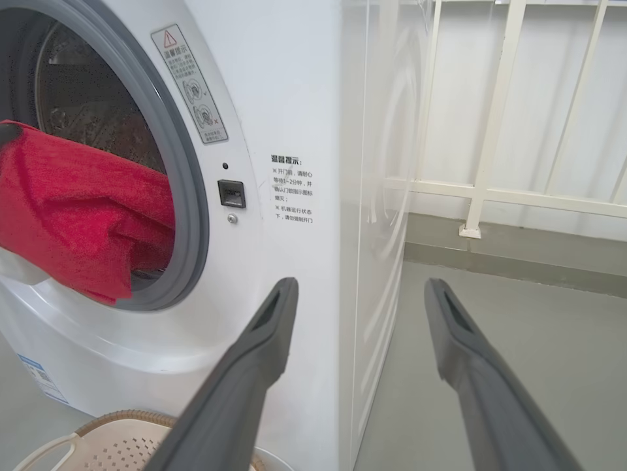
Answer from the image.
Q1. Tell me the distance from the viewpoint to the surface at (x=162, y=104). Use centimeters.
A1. 25.4

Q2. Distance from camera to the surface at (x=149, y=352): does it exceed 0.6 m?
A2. no

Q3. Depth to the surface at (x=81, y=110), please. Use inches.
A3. 20.0

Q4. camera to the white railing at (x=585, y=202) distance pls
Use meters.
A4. 0.854

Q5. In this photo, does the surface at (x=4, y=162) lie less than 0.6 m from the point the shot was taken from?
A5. yes

